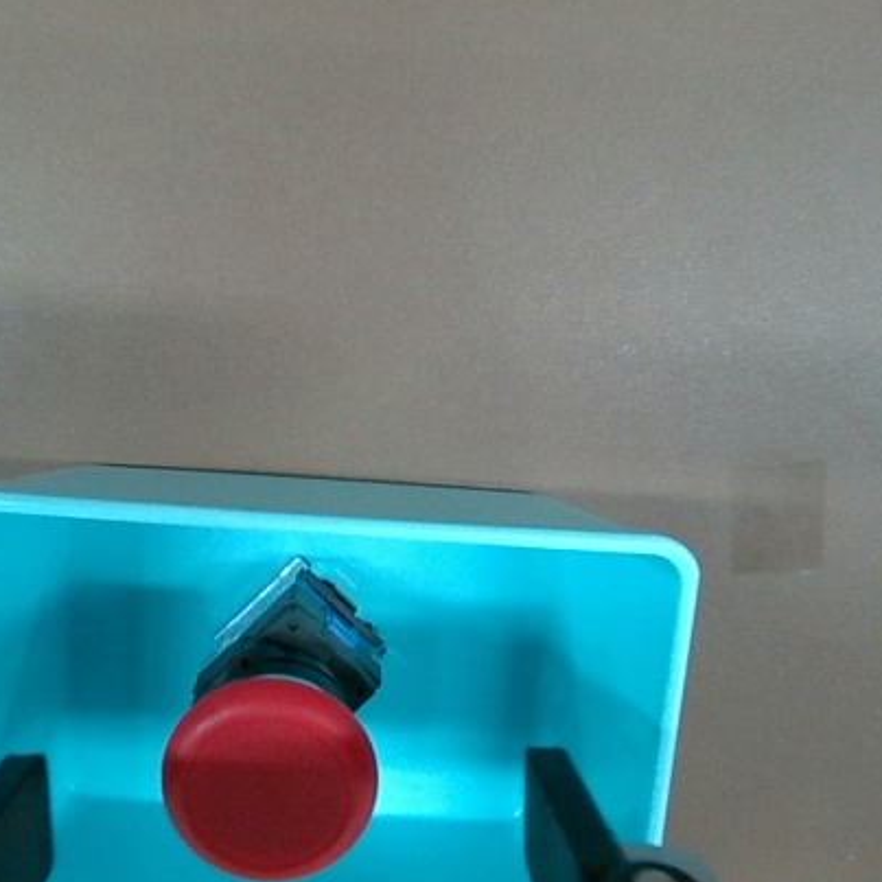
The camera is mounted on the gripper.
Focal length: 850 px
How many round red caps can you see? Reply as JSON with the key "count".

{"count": 1}

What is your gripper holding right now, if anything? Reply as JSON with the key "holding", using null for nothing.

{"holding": null}

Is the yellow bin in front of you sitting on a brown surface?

The bin on the brown surface is cyan, not yellow.

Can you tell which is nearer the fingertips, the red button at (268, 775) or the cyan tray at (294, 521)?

the red button

